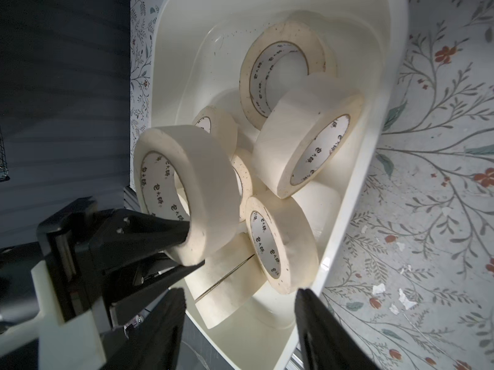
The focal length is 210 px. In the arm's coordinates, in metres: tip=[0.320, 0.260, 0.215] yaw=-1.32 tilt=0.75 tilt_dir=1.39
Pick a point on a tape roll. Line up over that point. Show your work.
Tape roll: at (311, 121)
Where the gripper would land: (354, 203)
Offset right in the picture ≈ -0.010 m
Offset up in the picture ≈ 0.081 m
Picture right, in the arm's axes = (cos(yaw), sin(yaw)) = (cos(-1.32), sin(-1.32)) = (0.248, -0.969)
Picture up, in the arm's axes = (-sin(yaw), cos(yaw)) = (0.969, 0.248)
Move = offset right * picture right + offset up * picture up = -0.010 * (0.248, -0.969) + 0.081 * (0.969, 0.248) = (0.076, 0.030) m
New position = tip + move = (0.320, 0.260) + (0.076, 0.030) = (0.396, 0.290) m
Length of the move = sqrt(0.076^2 + 0.030^2) = 0.082 m
Lined up before the move (within 0.02 m)? 0.082 >= 0.02, so no
